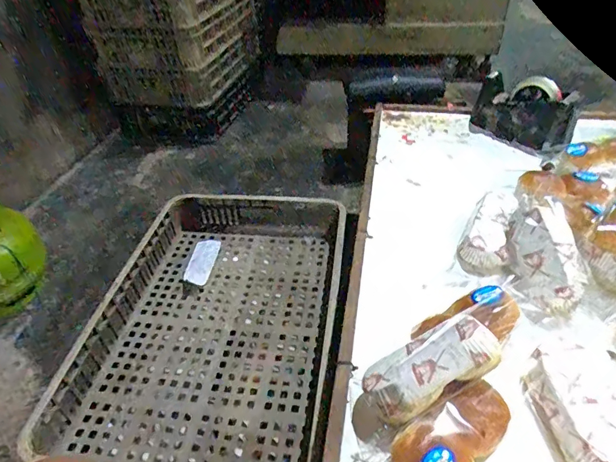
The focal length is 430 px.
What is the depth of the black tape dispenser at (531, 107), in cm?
90.0
